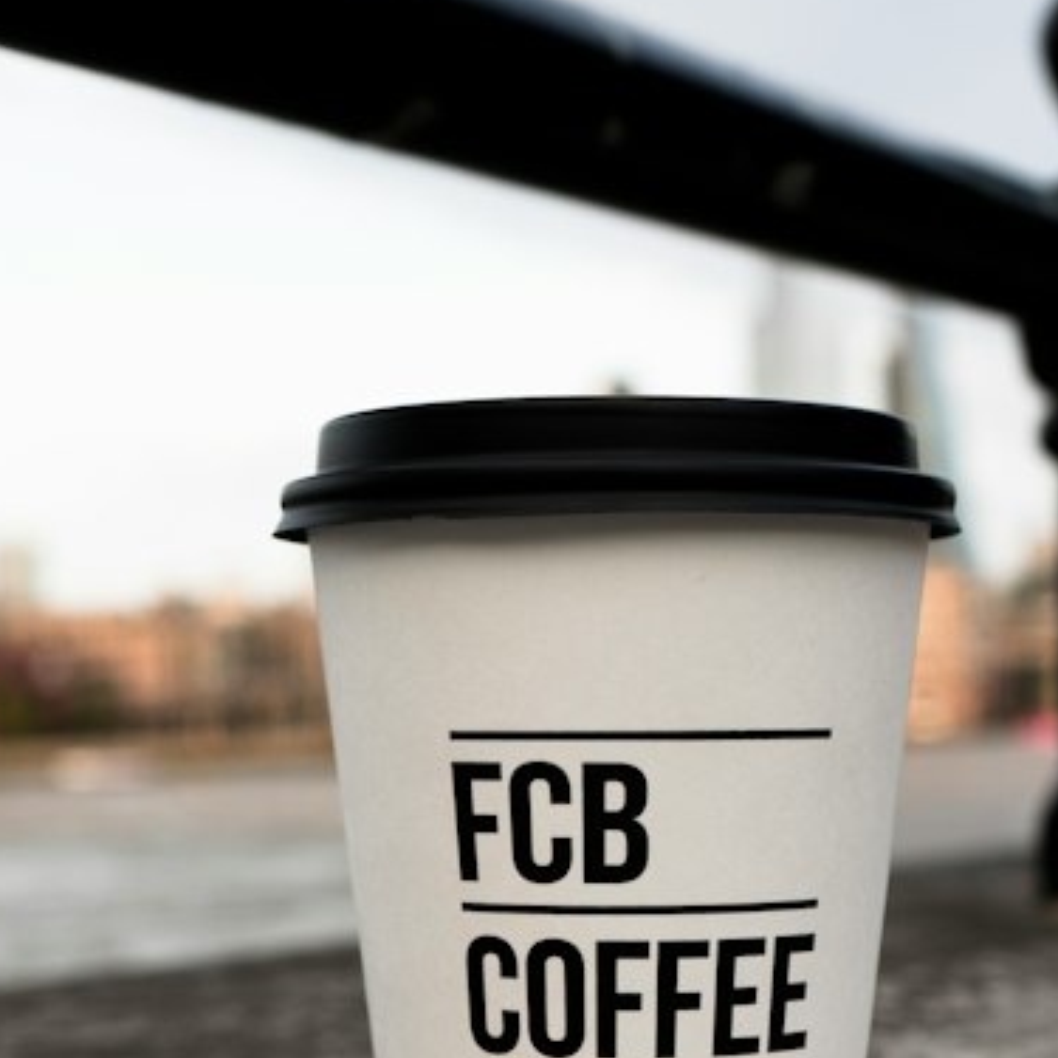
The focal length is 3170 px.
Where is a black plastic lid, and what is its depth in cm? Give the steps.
Pixel: (613, 461)
Edges: (289, 483), (946, 481)
Apparent span = sqrt((946 - 289)^2 + (483 - 481)^2) = 657 px
Real span ≈ 9.1 cm
Depth = focal length * real span / apparent span = 3170 * 9.1 / 657 = 43.9 cm
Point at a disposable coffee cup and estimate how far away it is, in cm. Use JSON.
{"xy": [616, 842], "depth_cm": 45.0}
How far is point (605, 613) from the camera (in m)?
0.443
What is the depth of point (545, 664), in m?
0.446
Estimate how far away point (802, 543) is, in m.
0.449
